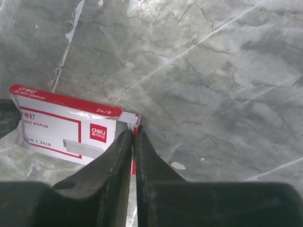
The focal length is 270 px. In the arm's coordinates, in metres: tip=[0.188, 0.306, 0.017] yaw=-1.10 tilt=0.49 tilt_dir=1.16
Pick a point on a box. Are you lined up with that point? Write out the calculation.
Box: pixel (67, 126)
Going straight down, the gripper lands at: (133, 137)
Error right in the picture: about -0.037 m
Error up in the picture: about 0.004 m
Picture right, in the arm's axes = (cos(yaw), sin(yaw)) = (cos(-1.10), sin(-1.10)) = (0.454, -0.891)
Picture up, in the arm's axes = (-sin(yaw), cos(yaw)) = (0.891, 0.454)
Move = error right * picture right + error up * picture up = -0.037 * (0.454, -0.891) + 0.004 * (0.891, 0.454) = (-0.013, 0.035) m
Goal = tip + move = (0.188, 0.306) + (-0.013, 0.035) = (0.175, 0.341) m
Distance to move = sqrt((-0.013)^2 + 0.035^2) = 0.037 m
Lined up (within 0.02 m)? 0.037 >= 0.02, so no
